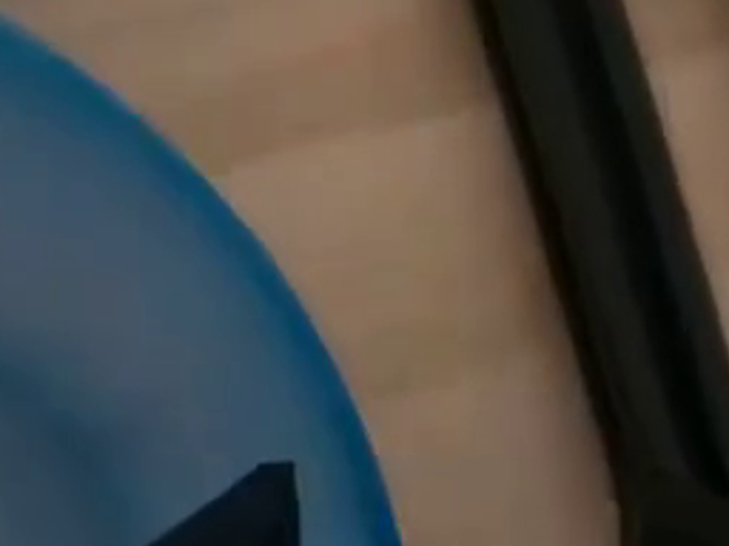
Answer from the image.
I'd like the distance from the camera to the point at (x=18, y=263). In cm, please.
15.9 cm
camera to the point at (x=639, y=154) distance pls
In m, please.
0.161 m
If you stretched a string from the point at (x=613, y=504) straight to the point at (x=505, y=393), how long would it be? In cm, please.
2.8 cm
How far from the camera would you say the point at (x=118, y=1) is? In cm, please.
17.1 cm
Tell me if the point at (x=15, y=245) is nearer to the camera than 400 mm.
yes
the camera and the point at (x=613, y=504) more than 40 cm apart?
no
